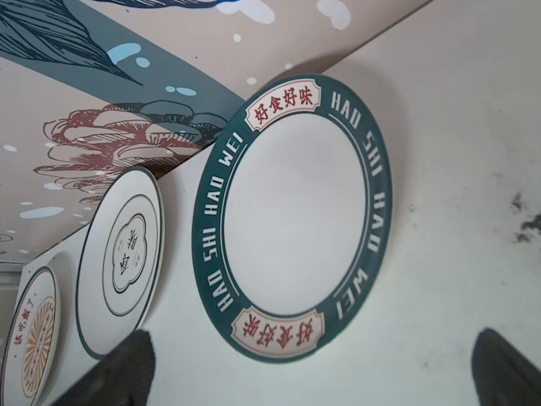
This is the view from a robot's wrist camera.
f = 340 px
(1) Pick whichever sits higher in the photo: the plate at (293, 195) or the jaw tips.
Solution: The plate at (293, 195)
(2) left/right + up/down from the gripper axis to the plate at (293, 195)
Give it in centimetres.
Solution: Left by 1.2 cm, down by 4.7 cm
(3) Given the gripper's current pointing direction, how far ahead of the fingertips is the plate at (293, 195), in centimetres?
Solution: About 14.3 cm
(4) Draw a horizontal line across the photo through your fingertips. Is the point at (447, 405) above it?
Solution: No
